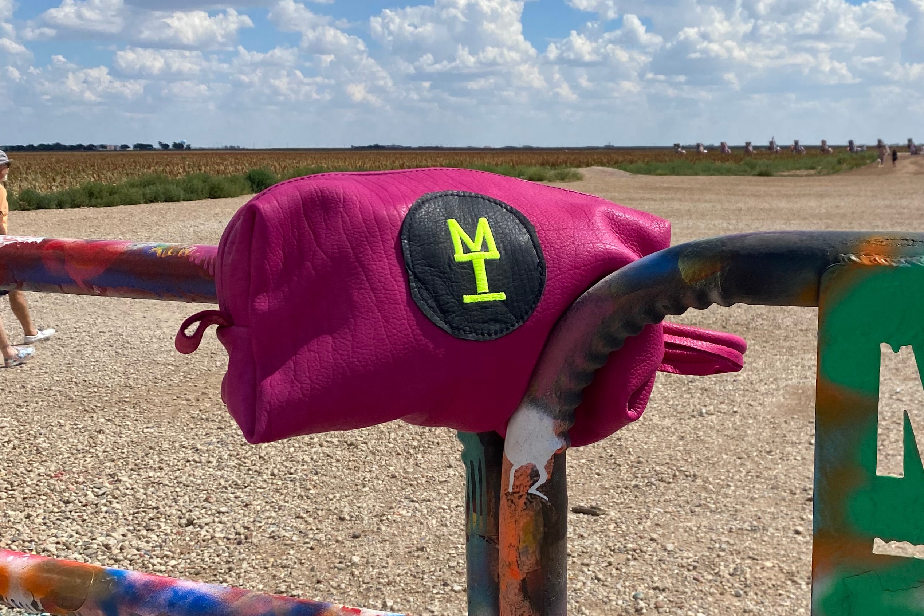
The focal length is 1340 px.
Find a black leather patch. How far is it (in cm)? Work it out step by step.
Position in the image: (472, 264)
Edge pixels: (422, 195), (519, 325)
Apparent span = √((519 - 422)² + (325 - 195)²) = 162 px
True span ≈ 7.0 cm
Depth = focal length × true span / apparent span = 1340 × 7.0 / 162 = 57.9 cm
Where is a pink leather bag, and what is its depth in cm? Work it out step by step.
Position in the image: (423, 305)
Edge pixels: (181, 327), (740, 340)
Apparent span = √((740 - 181)² + (340 - 327)²) = 559 px
True span ≈ 23.8 cm
Depth = focal length × true span / apparent span = 1340 × 23.8 / 559 = 57.1 cm
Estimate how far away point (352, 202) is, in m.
0.57
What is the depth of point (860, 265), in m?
0.51
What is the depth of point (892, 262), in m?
0.50
